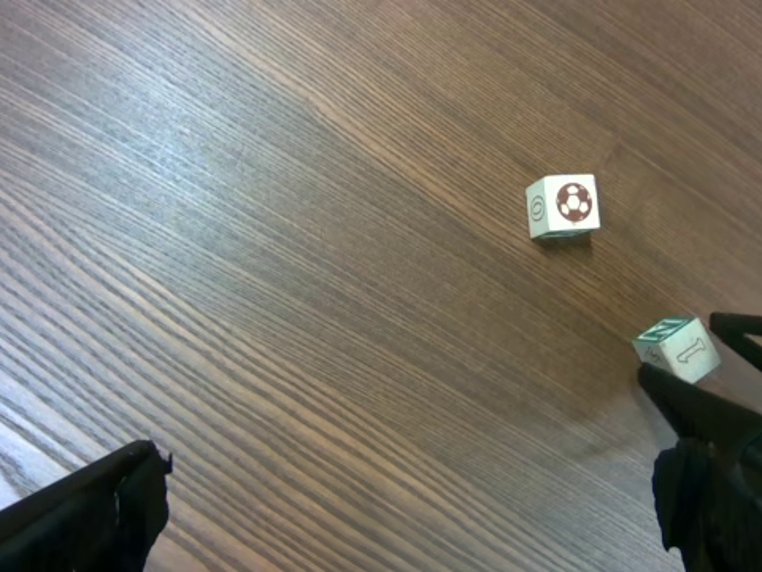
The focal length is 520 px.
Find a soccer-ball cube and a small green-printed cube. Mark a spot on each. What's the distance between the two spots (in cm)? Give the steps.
Soccer-ball cube: at (564, 215), depth ≈ 27.7 cm
Small green-printed cube: at (673, 347), depth ≈ 28.5 cm
Offset in the image plane ≈ 9.6 cm
Depth offset = 28.5 - 27.7 = 0.8 cm
Distance = sqrt(offset in the image plane^2 + depth offset^2) = sqrt(9.6^2 + 0.8^2) = 9.6 cm
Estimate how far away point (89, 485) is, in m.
0.075
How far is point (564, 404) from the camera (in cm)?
30.2
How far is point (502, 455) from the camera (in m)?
0.293
